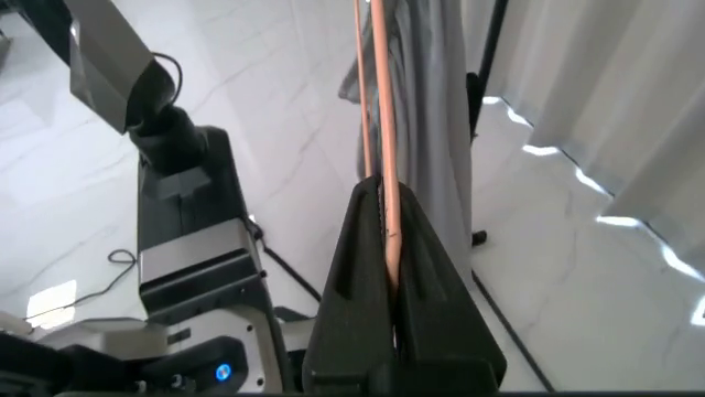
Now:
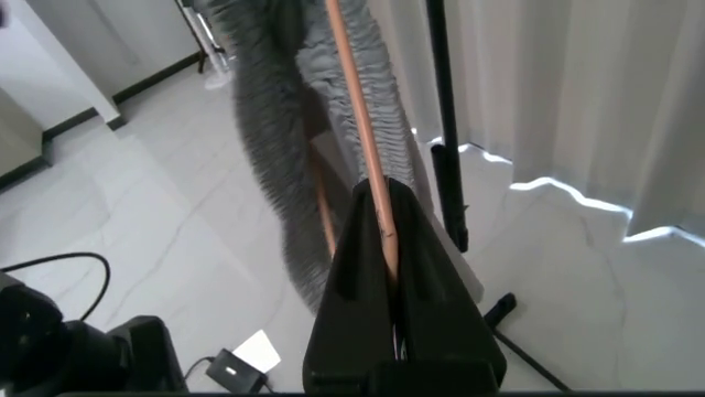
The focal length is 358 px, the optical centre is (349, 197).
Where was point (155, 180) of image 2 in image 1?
[196, 40]
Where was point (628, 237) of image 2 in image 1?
[601, 217]
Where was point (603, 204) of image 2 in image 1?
[594, 184]
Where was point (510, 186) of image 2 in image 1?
[522, 147]
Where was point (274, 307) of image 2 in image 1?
[283, 183]
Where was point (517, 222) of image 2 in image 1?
[514, 178]
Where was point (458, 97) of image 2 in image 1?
[508, 48]
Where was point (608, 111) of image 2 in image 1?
[634, 102]
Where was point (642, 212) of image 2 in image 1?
[622, 200]
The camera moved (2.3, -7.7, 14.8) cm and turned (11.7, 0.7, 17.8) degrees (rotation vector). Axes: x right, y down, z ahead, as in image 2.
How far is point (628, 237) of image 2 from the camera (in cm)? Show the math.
Match in image 1: (601, 217)
Lens distortion: small
Corrected for the turn = (601, 217) rotated by (-11.7, -0.7, -17.8) degrees = (602, 212)
Shift in x = 602 − 628 = -26 px
Pixels from centre = 602 − 349 = 253 px
Depth = (focal length × move right − pixels from centre × move ahead) ÷ shift = (358 × 2.3 − 253 × 14.8) ÷ (-26) = (823.4 − 3744.4) ÷ (-26) = -2921 ÷ (-26) = 112.3 cm
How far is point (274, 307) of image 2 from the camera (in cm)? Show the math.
Match in image 1: (283, 183)
Lens distortion: small
Corrected for the turn = (283, 183) rotated by (-11.7, -0.7, -17.8) degrees = (288, 278)
Shift in y = 278 − 307 = -29 px
Pixels from centre = 278 − 197 = 81 px
Depth = (focal length × move down − pixels from centre × move ahead) ÷ shift = (358 × (-7.7) − 81 × 14.8) ÷ (-29) = (-2756.6 − 1198.8) ÷ (-29) = -3955.4 ÷ (-29) = 136.4 cm
